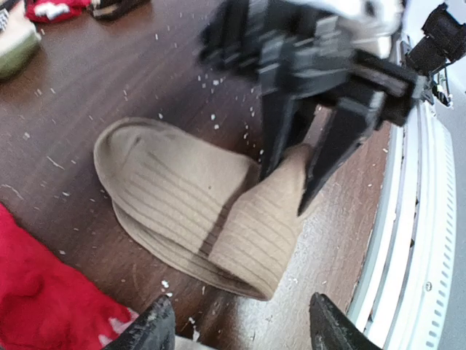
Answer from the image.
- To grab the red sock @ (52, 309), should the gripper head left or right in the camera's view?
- Left
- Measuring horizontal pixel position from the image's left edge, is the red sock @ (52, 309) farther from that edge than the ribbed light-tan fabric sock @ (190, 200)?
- No
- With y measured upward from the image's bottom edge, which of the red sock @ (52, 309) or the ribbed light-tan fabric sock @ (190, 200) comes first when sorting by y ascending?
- The red sock
